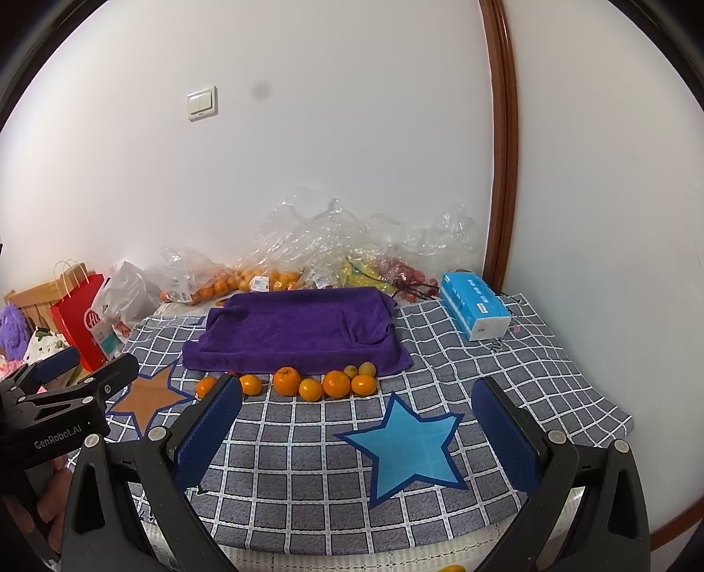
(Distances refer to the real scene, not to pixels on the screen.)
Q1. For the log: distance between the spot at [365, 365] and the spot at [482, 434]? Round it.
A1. Looks like 20 centimeters.

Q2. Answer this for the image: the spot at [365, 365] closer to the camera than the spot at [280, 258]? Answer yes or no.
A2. Yes.

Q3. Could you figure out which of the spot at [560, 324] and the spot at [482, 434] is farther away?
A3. The spot at [560, 324] is deeper.

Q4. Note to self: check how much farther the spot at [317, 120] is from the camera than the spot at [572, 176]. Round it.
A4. 16 centimeters more distance.

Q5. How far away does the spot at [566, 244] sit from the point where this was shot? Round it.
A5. About 45 centimeters from the camera.

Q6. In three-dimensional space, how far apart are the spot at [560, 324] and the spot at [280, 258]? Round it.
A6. About 69 centimeters apart.

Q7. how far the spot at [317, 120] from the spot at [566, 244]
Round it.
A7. It's about 64 centimeters.

